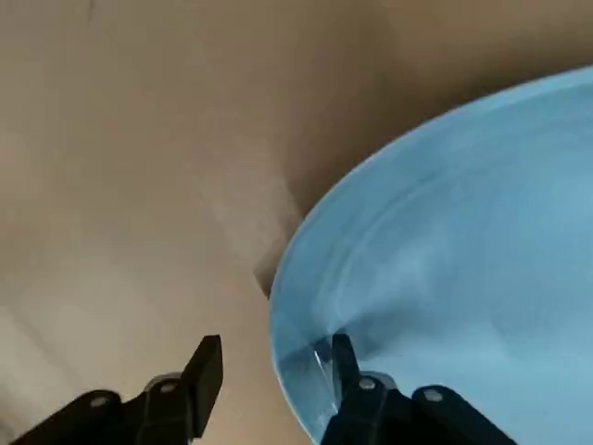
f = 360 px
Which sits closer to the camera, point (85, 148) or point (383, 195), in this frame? Between point (85, 148) and point (383, 195), the one that comes first in depth is point (383, 195).
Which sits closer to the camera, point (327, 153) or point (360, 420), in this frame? Between point (327, 153) and point (360, 420), the one that comes first in depth is point (360, 420).
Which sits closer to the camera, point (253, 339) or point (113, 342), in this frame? Between point (253, 339) and point (113, 342), the one that comes first in depth is point (253, 339).
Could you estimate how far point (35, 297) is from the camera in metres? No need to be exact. In this image, the depth of point (35, 297) is roughly 0.26 m.
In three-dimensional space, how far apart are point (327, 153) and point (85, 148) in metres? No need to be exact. The distance separating point (327, 153) and point (85, 148) is roughly 0.12 m.
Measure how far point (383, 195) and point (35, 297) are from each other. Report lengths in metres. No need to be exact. Measured in 3D, the distance from point (383, 195) to point (35, 297) is 0.27 m.
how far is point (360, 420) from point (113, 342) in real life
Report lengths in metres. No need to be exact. Between point (113, 342) and point (360, 420), the distance is 0.21 m.
